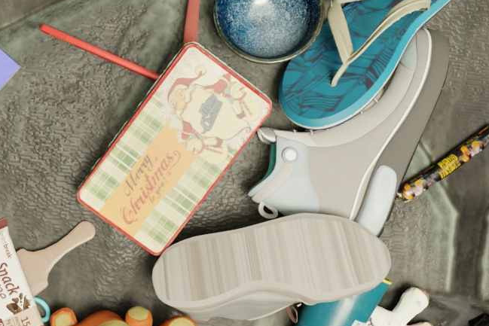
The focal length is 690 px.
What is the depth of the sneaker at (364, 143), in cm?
74.8
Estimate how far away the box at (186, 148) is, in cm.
72.1
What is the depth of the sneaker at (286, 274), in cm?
71.9
